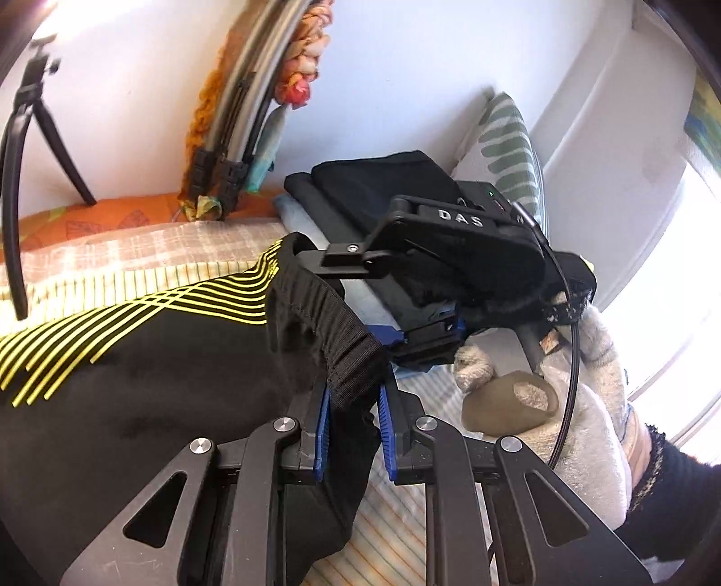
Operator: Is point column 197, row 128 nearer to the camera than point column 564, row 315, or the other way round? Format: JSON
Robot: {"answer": "point column 564, row 315"}
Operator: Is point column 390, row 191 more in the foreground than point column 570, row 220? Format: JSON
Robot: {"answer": true}
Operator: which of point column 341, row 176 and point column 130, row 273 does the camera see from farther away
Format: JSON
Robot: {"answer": "point column 341, row 176"}
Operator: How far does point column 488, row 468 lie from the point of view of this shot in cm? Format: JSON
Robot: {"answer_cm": 6.0}
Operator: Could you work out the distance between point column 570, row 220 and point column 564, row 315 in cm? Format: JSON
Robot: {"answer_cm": 110.0}
